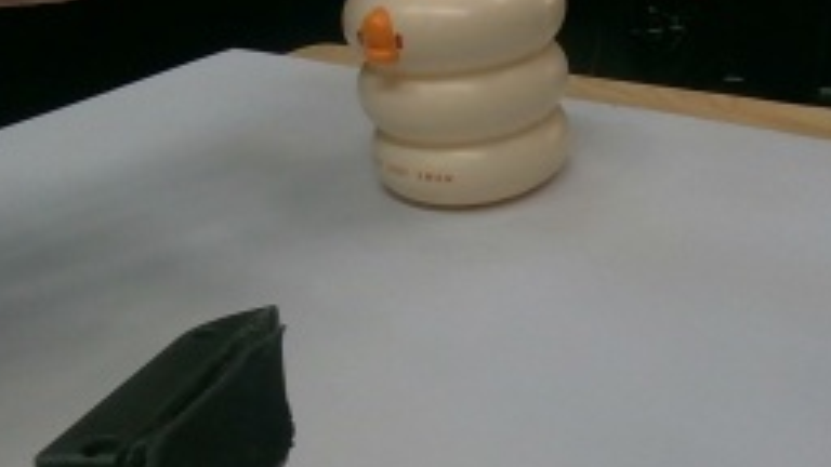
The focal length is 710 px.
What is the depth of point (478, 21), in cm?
29.1
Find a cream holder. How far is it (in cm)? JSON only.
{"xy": [462, 59], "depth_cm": 29.8}
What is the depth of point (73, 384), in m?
0.259
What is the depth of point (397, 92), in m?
0.312
